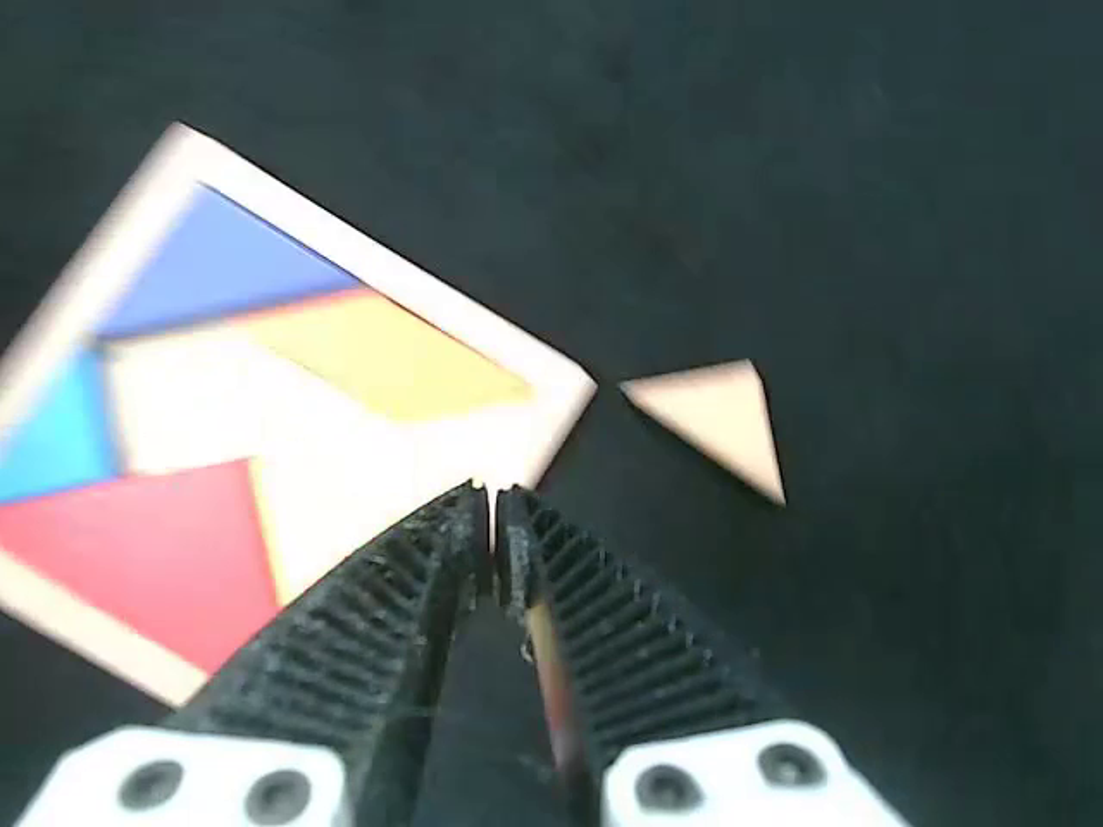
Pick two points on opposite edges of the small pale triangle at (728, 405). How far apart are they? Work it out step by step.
True span ≈ 2.7 cm
Endpoints: (698, 449), (755, 369)
Span in pixels = √((755 − 698)² + (449 − 369)²) = 98 px
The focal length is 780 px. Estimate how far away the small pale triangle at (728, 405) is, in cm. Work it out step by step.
Distance from the camera = focal length × true span ÷ span in pixels = 780 × 2.7 ÷ 98 = 21.5 cm
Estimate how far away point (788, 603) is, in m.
0.208
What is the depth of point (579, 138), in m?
0.211
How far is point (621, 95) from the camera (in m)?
0.213
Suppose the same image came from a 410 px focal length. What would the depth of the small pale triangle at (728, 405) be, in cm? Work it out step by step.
Distance from the camera = focal length × true span ÷ span in pixels = 410 × 2.7 ÷ 98 = 11.3 cm
